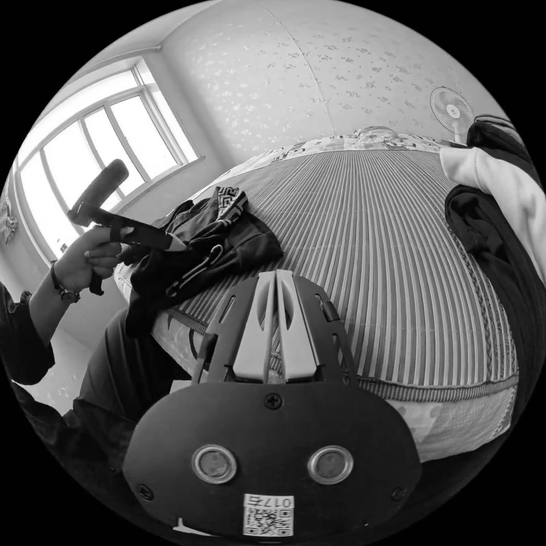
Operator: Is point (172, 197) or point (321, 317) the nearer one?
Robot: point (321, 317)
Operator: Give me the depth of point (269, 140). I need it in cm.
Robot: 121.0
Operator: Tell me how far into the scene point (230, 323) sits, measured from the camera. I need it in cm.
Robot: 7.9
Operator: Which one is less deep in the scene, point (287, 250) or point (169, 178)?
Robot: point (287, 250)
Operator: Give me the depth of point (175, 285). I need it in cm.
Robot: 20.3
